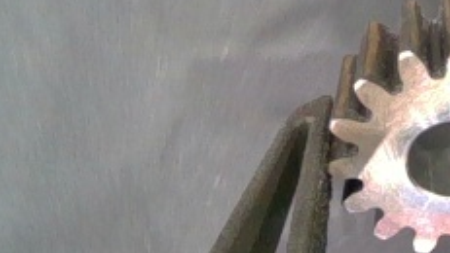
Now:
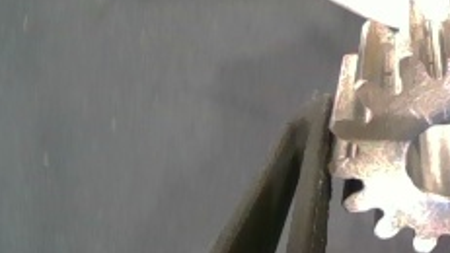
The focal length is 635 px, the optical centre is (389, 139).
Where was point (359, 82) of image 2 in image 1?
moved
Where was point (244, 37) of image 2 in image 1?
out of view
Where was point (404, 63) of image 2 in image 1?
moved
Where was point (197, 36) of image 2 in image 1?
out of view
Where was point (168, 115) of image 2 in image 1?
out of view
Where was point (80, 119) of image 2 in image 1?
out of view
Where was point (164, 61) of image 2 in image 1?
out of view
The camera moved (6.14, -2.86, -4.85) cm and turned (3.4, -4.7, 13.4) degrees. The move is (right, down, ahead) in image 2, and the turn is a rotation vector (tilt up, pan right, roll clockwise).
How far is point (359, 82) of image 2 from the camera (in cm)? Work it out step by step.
Same point in image 1: it moved, so can't triangulate
Estimated depth ≈ 10.0 cm
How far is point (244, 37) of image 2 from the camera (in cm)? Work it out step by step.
Same point in image 1: out of view, so can't triangulate
Estimated depth ≈ 17.8 cm
